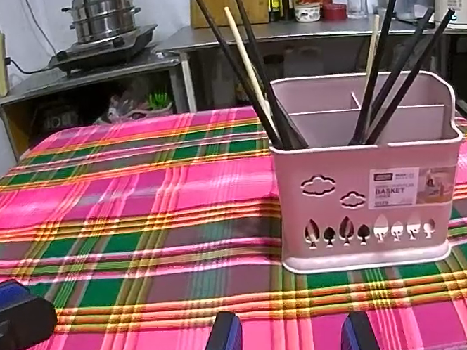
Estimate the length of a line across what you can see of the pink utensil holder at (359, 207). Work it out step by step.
Actual size ≈ 14.0 cm
Edges: (275, 177), (457, 163)
Apparent size = √((457 − 275)² + (177 − 163)²) = 183 px
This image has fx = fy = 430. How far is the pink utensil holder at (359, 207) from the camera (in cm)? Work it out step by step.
Distance = focal length × actual size ÷ apparent size = 430 × 14.0 ÷ 183 = 32.9 cm
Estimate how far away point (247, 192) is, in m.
0.480
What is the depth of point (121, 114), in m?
1.398
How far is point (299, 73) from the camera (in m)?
1.661
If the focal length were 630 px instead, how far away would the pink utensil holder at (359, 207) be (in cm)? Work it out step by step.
Distance = focal length × actual size ÷ apparent size = 630 × 14.0 ÷ 183 = 48.2 cm
